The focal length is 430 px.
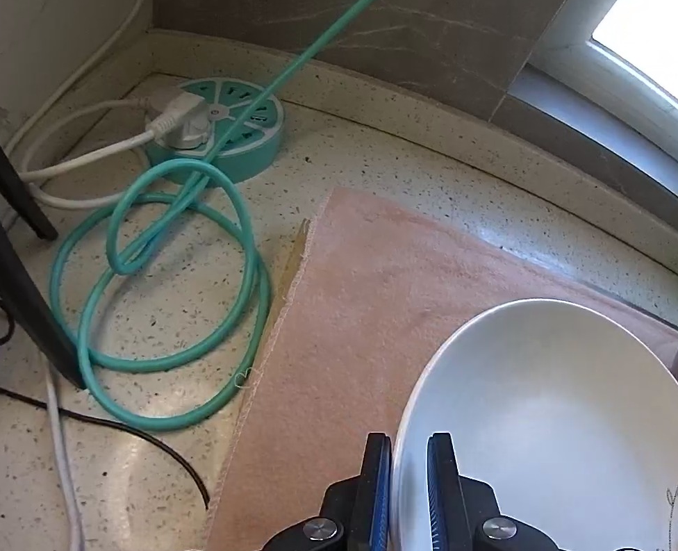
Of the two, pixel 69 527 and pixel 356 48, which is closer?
pixel 69 527

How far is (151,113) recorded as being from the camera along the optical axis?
0.950ft

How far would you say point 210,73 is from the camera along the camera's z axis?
380 millimetres

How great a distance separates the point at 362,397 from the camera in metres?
0.205

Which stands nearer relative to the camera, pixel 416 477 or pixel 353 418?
pixel 416 477

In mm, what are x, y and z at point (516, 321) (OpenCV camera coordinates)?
(68, 17, 154)

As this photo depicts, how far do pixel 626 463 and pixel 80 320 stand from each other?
0.291 m

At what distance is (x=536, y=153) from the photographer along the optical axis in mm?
369

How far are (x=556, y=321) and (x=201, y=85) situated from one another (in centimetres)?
33.5

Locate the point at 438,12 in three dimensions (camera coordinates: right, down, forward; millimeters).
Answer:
(72, -226, 305)

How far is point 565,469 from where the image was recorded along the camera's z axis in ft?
0.491

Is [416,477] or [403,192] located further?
[403,192]

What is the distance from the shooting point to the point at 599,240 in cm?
39.9

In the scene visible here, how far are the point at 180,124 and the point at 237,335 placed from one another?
0.477 feet

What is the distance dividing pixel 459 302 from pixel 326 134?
0.209 meters

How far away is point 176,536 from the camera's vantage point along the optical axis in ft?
0.580

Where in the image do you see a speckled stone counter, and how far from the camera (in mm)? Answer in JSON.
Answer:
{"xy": [433, 166], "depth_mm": 387}

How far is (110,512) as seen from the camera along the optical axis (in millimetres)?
175
